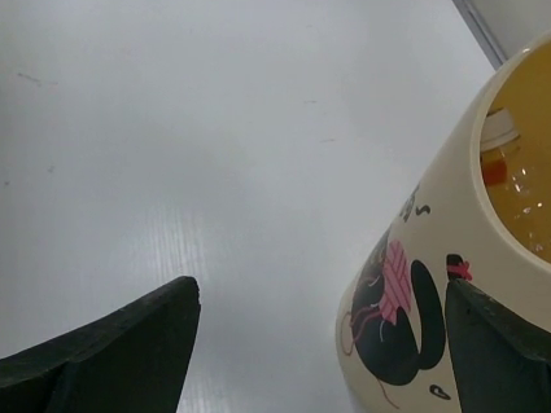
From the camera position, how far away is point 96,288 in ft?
1.51

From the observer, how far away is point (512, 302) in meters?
0.25

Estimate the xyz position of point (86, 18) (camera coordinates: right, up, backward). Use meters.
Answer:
(-0.227, 0.227, -0.654)

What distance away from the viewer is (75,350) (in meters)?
0.10

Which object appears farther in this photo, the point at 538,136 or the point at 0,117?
the point at 0,117

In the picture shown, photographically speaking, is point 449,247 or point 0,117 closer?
point 449,247

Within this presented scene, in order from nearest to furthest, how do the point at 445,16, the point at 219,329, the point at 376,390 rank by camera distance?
the point at 376,390 → the point at 219,329 → the point at 445,16

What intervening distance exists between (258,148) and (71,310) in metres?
0.26

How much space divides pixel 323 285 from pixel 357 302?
0.263 ft

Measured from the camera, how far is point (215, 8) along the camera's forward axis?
2.348 ft

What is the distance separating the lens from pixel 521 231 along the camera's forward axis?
1.042ft

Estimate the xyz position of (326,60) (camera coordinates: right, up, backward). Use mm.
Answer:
(69, 199, -695)

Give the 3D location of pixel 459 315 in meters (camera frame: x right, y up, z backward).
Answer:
(0.048, -0.029, -0.128)

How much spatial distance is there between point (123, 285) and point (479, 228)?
32.3 centimetres

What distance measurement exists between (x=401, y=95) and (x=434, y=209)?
42.1 centimetres

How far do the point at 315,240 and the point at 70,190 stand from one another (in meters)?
0.24

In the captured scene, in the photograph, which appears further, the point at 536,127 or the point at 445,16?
the point at 445,16

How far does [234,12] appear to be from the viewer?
0.72 meters

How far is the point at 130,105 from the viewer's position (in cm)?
58.7

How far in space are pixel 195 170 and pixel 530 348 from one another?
0.49 meters

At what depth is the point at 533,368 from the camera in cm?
7.8

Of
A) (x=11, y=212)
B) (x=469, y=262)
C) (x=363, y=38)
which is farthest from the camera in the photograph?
(x=363, y=38)

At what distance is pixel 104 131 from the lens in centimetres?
56.0
